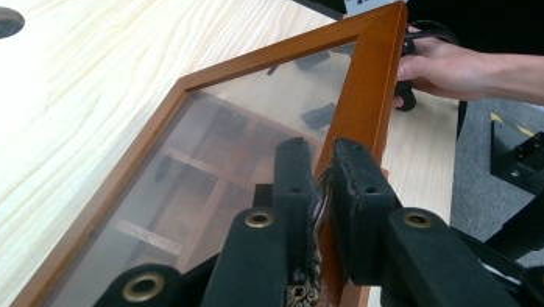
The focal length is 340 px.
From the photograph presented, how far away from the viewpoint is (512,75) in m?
0.331

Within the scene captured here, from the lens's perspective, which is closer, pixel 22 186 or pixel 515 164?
pixel 22 186

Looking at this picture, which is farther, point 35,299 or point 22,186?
point 22,186

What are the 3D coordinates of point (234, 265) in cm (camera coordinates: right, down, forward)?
(-0.6, 2.0, 6.0)

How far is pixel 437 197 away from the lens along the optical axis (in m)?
0.368

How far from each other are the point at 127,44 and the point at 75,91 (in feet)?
0.265

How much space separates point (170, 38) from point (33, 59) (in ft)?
0.450

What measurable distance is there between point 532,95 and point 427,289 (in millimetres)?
381

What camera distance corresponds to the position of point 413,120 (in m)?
0.420

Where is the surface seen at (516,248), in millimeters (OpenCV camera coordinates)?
(392, 153, 524)

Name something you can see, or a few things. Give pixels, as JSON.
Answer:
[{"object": "pane", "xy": [222, 151]}]

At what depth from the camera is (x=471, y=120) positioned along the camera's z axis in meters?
1.549

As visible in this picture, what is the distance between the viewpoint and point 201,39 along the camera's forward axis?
408mm

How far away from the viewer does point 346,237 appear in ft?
0.269

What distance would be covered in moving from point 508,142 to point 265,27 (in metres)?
1.529

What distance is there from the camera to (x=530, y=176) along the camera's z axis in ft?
4.616

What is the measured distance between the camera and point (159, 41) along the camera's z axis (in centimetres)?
39.1

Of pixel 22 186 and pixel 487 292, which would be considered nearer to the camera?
pixel 487 292
